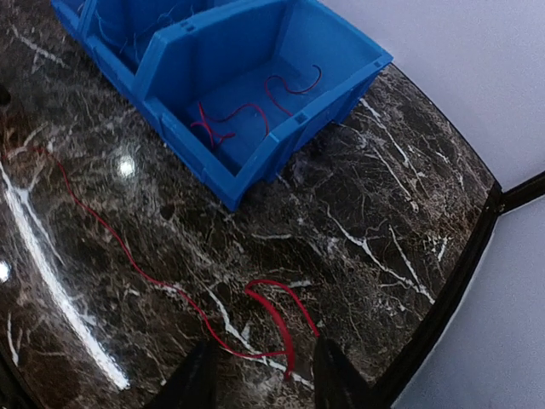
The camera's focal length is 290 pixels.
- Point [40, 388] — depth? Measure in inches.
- about 7.5 in
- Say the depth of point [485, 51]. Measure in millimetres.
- about 336 mm
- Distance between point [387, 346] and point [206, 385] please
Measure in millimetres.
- about 272 mm
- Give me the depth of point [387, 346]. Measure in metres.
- about 0.281 m
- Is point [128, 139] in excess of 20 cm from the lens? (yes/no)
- yes
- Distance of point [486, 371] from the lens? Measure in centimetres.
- about 22.2 cm
